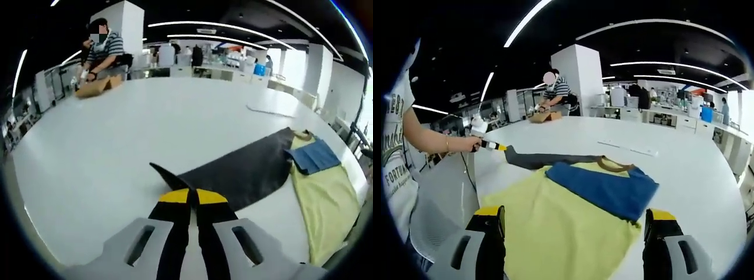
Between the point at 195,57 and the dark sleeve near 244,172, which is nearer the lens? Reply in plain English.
In this photo, of the dark sleeve near 244,172 and the point at 195,57, the one closer to the camera is the dark sleeve near 244,172.
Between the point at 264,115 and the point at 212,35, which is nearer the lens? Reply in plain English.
In this photo, of the point at 212,35 and the point at 264,115, the one closer to the camera is the point at 264,115.
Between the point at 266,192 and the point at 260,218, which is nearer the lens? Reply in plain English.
In this photo, of the point at 260,218 and the point at 266,192, the one closer to the camera is the point at 260,218.
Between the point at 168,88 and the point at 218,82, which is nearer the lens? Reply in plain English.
In this photo, of the point at 218,82 and the point at 168,88, the one closer to the camera is the point at 168,88.
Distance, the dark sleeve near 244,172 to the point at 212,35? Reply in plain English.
The point at 212,35 lies at a distance from the dark sleeve near 244,172 of about 678.6 centimetres.
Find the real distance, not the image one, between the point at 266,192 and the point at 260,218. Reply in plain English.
The distance separating the point at 266,192 and the point at 260,218 is roughly 5.2 centimetres.
